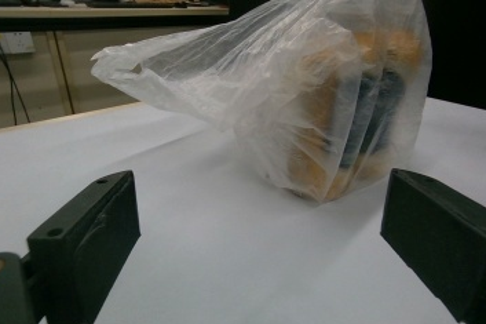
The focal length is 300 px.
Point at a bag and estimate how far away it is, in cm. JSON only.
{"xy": [296, 97], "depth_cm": 21.0}
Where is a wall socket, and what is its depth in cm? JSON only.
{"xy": [4, 43], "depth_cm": 113.2}
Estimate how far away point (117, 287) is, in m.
0.185
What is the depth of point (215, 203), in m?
0.262
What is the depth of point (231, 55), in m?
0.278
